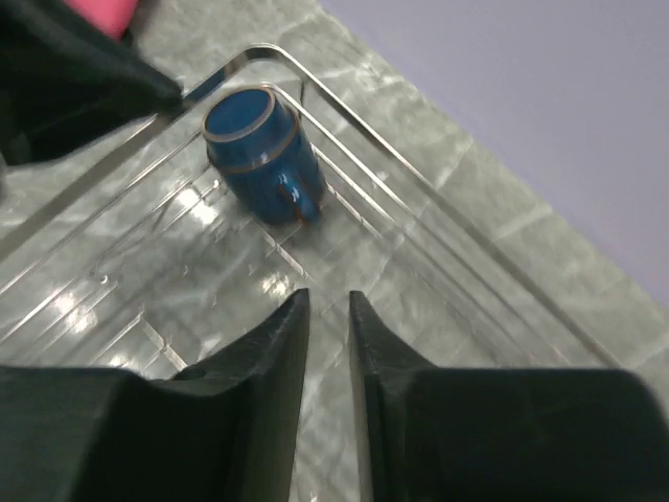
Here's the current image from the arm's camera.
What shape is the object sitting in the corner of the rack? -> Roughly cylindrical
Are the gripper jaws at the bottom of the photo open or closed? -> Open
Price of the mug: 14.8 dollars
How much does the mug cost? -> The mug costs 14.8 dollars.
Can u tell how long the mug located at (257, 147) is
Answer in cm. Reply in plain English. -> That's around 9.1 centimeters.
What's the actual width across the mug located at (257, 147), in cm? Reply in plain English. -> Around 5.9 centimeters across.
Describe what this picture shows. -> A robot gripper's dark jaws point toward a blue mug in the corner of a metal wire rack on a grey, stone-patterned surface.
